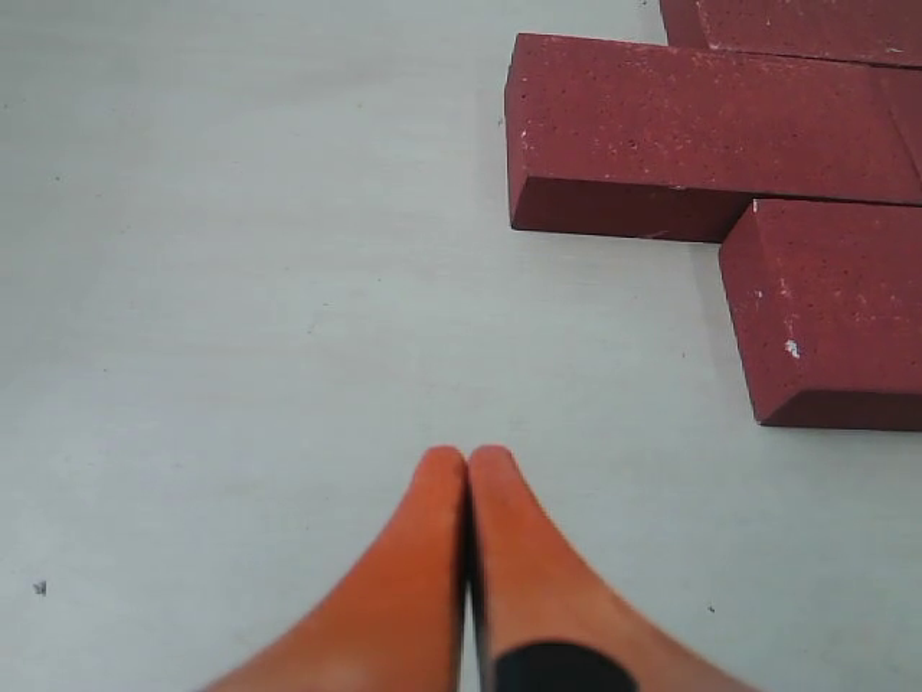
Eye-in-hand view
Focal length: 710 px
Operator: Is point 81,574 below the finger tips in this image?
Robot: yes
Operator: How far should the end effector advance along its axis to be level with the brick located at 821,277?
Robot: about 26.0 cm
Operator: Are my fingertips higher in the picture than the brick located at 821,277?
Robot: no
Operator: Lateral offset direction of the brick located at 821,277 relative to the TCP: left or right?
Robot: right
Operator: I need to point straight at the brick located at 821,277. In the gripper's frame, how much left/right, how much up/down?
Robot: right by 19.0 cm, down by 4.3 cm
